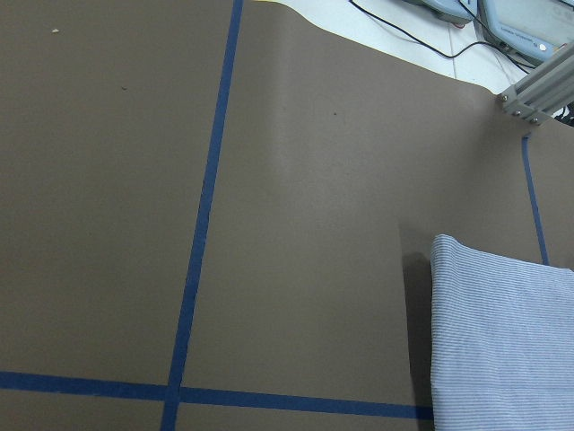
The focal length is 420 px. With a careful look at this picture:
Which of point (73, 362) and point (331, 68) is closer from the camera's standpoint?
point (73, 362)

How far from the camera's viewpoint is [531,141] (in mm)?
561

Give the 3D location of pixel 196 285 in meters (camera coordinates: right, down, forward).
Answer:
(-0.071, 0.052, 0.325)

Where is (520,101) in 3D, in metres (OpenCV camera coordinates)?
(0.299, -0.150, 0.533)

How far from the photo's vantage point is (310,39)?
47.3 centimetres

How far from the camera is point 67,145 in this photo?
0.327 metres

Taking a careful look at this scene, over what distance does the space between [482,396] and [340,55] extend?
0.381m

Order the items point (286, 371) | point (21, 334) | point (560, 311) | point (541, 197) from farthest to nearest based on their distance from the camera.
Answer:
point (541, 197) > point (560, 311) > point (286, 371) > point (21, 334)

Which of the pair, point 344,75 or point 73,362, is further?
point 344,75

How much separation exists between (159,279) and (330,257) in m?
0.151

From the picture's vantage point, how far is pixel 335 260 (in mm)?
381

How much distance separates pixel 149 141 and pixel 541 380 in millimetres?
435

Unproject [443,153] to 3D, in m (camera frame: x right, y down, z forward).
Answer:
(0.182, -0.076, 0.488)

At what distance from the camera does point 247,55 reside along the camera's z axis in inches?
16.89

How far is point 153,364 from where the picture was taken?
0.294 metres

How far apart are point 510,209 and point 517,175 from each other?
58 millimetres

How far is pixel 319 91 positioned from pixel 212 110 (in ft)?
0.417

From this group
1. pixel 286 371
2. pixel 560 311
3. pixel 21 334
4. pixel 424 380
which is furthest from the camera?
pixel 560 311

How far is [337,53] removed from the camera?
0.482 meters

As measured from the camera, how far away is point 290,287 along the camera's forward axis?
1.160ft

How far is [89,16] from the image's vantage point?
37.7cm

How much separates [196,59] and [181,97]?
1.93 inches
